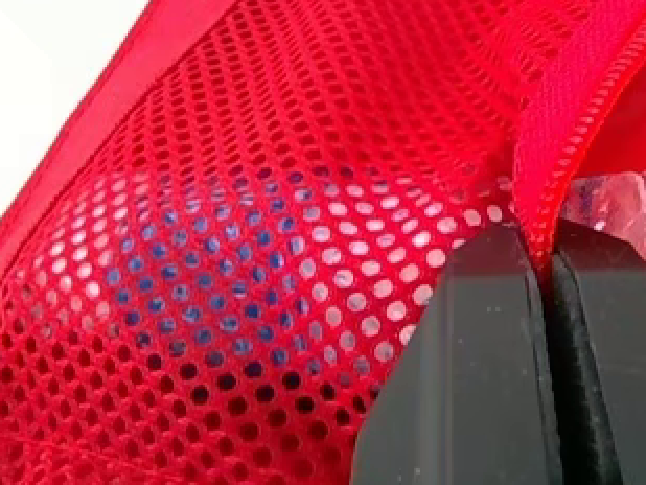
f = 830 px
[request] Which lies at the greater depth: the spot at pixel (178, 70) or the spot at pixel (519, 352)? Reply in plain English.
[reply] The farther one is the spot at pixel (178, 70).
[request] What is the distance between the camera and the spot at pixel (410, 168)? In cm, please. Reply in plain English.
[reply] The spot at pixel (410, 168) sits about 12.0 centimetres away.
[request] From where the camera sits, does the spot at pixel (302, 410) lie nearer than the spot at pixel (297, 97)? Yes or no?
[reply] yes
